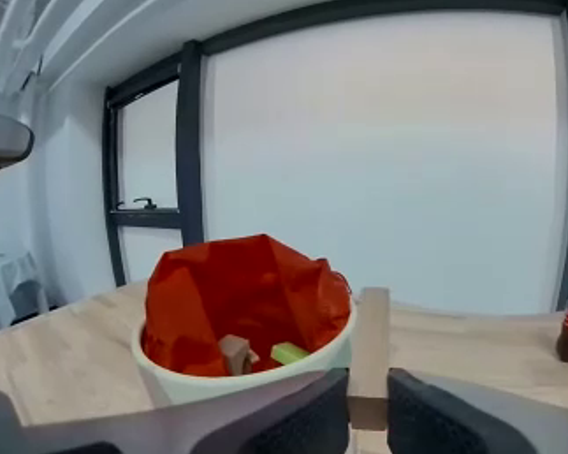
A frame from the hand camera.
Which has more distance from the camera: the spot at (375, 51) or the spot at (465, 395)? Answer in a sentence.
I'd go with the spot at (375, 51).

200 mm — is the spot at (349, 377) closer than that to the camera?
yes

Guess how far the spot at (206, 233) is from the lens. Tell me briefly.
Roughly 1444 mm.

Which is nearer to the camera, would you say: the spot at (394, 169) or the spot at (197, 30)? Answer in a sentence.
That's the spot at (394, 169).

